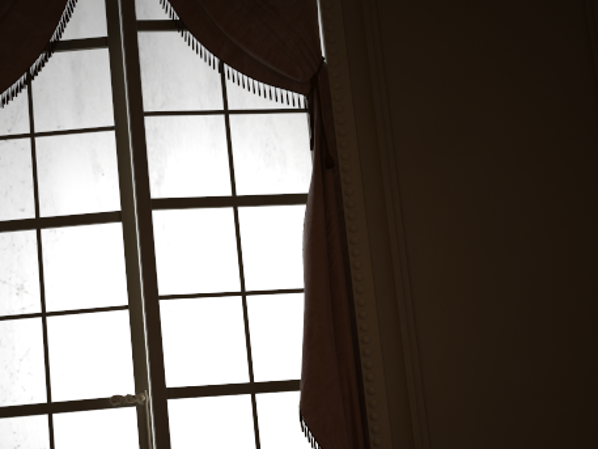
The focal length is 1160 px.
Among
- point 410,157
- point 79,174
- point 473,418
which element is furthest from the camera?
point 79,174

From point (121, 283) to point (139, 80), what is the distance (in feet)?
2.20

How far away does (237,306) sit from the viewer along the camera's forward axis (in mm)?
3739

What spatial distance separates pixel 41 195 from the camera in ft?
12.7

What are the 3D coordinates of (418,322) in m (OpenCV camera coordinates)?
(0.36, 0.30, 3.51)

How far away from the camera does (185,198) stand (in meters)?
3.79

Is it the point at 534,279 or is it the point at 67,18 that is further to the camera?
the point at 67,18

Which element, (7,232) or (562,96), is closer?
(562,96)

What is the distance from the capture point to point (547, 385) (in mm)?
3382

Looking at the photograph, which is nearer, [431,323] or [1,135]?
[431,323]

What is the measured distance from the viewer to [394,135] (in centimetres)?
367

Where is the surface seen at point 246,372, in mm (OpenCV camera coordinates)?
(-167, 472, 3685)

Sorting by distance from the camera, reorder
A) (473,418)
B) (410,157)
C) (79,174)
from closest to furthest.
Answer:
(473,418) < (410,157) < (79,174)

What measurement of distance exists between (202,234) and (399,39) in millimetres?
872

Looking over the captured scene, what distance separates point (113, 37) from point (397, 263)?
1.29 meters

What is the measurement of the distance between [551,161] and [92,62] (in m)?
1.57

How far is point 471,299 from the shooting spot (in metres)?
3.50

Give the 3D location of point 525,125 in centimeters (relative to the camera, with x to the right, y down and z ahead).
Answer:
(67, -29, 358)

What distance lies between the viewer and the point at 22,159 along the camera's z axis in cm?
389

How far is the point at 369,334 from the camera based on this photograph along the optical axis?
3523 millimetres

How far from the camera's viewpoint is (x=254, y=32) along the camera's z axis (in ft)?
12.4

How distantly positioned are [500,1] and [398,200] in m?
0.69

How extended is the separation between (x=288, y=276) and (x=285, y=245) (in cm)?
11
